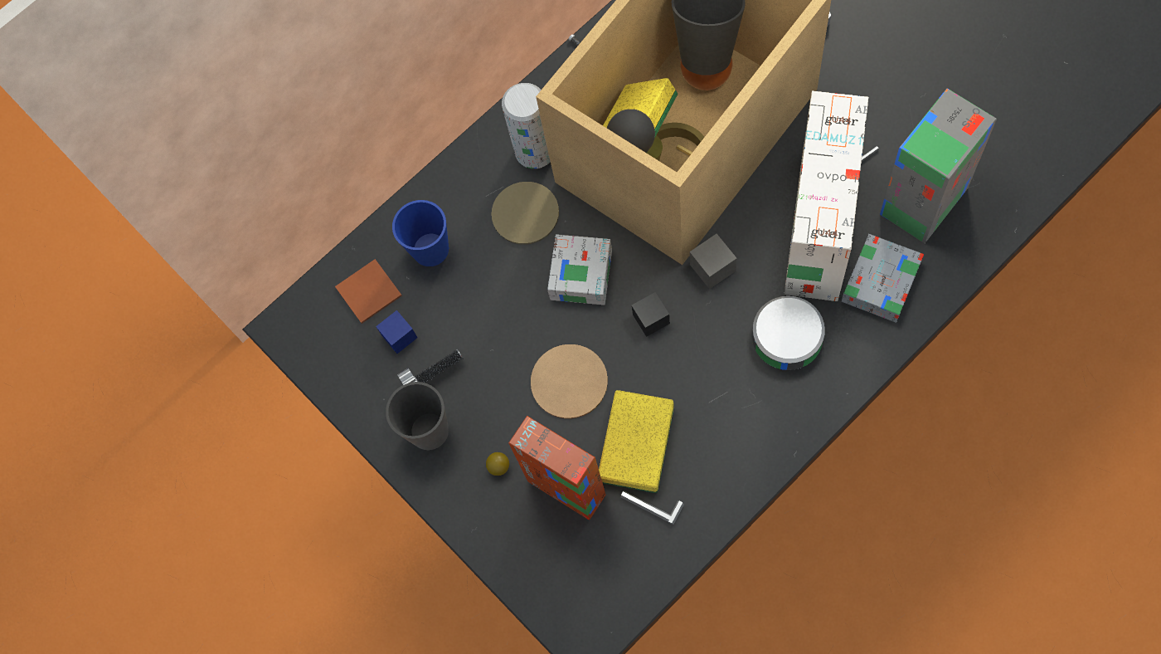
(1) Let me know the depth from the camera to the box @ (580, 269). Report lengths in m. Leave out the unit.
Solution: 1.67
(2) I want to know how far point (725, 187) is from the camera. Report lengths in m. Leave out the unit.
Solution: 1.66
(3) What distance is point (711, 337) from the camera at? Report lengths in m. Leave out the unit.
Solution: 1.67
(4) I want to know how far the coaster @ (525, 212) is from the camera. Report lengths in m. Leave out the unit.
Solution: 1.74
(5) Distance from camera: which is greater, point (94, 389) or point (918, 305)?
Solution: point (94, 389)
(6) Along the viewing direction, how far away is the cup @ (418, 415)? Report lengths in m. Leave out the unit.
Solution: 1.65
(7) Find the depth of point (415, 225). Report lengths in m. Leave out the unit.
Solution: 1.71
